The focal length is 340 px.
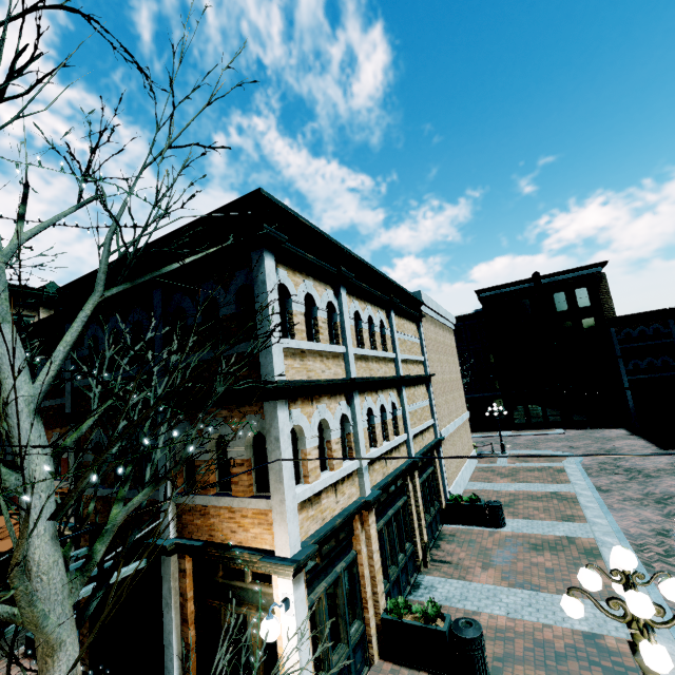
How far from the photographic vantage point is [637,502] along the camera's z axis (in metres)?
14.3

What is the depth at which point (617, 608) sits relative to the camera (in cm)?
399

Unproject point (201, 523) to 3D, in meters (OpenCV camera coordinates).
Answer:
(-2.66, 3.66, 6.63)

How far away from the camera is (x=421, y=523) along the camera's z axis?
11.1 metres

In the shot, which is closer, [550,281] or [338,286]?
[338,286]

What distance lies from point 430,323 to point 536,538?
10611 millimetres

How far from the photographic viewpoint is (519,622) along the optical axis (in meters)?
8.11

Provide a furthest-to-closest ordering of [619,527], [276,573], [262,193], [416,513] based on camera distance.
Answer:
1. [619,527]
2. [416,513]
3. [262,193]
4. [276,573]

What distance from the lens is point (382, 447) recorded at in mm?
9586

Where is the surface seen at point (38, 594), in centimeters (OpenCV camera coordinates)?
(-220, 189, 248)

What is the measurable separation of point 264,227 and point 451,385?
1780cm

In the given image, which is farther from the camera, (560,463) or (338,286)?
(560,463)

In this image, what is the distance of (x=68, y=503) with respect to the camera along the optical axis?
2654 mm

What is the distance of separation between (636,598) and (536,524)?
11380 millimetres

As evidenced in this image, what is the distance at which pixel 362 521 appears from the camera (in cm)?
799

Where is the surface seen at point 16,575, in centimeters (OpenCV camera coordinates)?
(-179, 132, 188)

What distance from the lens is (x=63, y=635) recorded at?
254cm

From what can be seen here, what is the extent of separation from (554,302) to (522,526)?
90.0 ft

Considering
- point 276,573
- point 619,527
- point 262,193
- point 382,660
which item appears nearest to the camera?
point 276,573

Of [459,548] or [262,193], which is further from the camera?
[459,548]

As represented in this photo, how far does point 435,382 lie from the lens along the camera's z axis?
17.2m

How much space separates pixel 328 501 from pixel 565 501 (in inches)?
539

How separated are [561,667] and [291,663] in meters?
5.66
